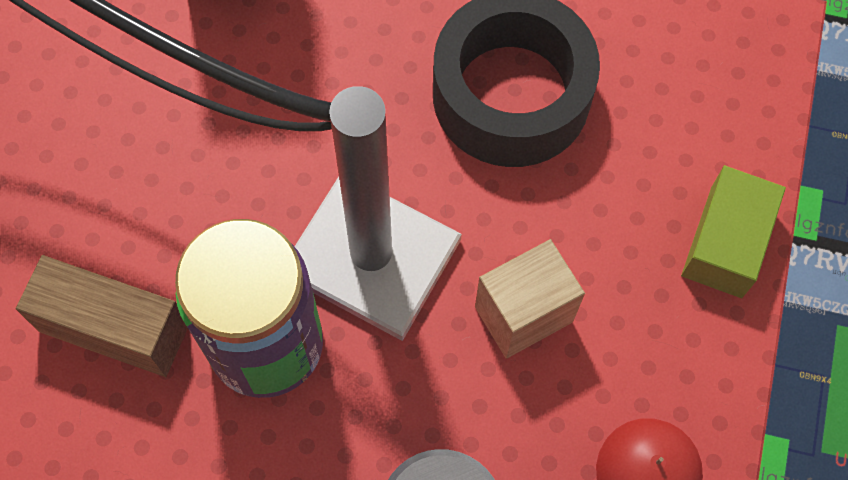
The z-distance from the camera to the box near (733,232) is 79 centimetres.
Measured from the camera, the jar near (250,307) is 67 centimetres away.
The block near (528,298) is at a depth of 74 centimetres.
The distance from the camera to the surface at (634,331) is 80 centimetres.
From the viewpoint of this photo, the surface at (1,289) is 81 centimetres away.
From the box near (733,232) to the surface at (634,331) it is 9 centimetres.
